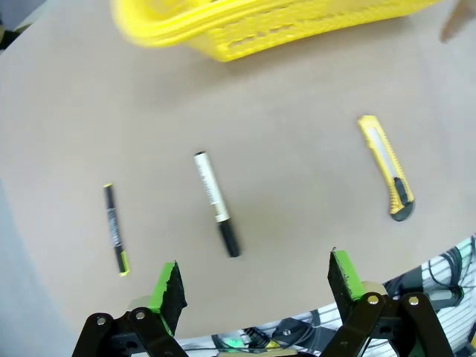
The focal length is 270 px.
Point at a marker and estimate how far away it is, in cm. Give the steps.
Location: (204, 166)
Endpoints: (199, 153), (236, 256)
Size in the image = √((236 − 199)² + (256 − 153)²) = 109 px
Real size ≈ 13.7 cm
Depth = focal length × real size ÷ size in the image = 270 × 13.7 ÷ 109 = 33.9 cm
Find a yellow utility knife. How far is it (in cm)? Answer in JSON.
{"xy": [402, 200], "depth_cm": 29.4}
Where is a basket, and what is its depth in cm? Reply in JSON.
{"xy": [171, 22], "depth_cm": 12.2}
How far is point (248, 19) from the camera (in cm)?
16.1
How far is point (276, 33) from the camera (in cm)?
22.5
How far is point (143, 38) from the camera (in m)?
0.127
